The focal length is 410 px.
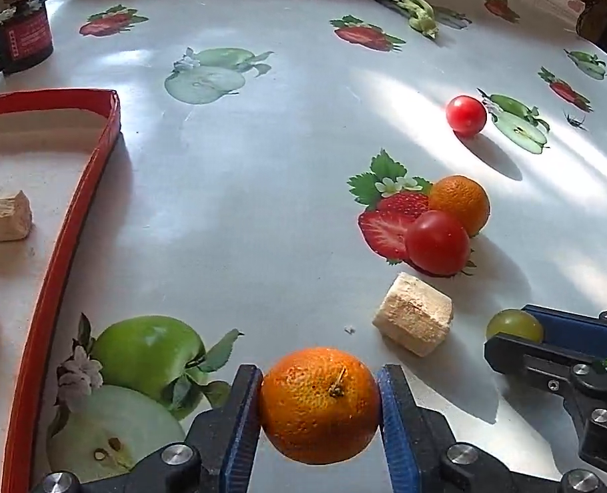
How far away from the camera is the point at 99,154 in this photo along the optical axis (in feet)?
0.645

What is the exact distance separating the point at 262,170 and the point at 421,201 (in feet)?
0.316

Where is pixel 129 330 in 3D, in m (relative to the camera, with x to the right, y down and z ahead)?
(-0.077, 0.036, 0.167)

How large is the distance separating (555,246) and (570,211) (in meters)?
0.051

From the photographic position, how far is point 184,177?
22.6 centimetres

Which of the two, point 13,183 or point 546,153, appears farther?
point 546,153

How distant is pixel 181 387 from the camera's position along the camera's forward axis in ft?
0.511

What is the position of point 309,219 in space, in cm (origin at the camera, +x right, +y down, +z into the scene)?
(0.3, -1.4, 21.9)

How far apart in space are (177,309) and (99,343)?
0.039 metres

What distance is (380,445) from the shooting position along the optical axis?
151mm

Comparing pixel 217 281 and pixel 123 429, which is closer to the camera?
pixel 123 429

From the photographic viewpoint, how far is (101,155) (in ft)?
0.665

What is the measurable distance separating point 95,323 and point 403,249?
158 mm

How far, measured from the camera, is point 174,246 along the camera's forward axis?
7.77 inches

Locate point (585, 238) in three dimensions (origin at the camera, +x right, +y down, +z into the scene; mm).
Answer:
(204, -9, 248)

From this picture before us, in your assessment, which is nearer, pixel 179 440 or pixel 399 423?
pixel 399 423

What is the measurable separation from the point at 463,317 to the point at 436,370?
1.37 inches

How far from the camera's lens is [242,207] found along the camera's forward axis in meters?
0.218

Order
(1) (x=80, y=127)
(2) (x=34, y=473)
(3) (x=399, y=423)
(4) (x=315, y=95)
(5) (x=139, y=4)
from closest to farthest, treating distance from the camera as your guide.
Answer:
(3) (x=399, y=423), (2) (x=34, y=473), (1) (x=80, y=127), (4) (x=315, y=95), (5) (x=139, y=4)

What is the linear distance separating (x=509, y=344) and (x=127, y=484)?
156mm

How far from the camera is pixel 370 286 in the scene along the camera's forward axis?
0.198 m

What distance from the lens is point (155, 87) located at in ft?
0.921

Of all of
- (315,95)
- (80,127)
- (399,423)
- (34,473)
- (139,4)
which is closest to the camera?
(399,423)
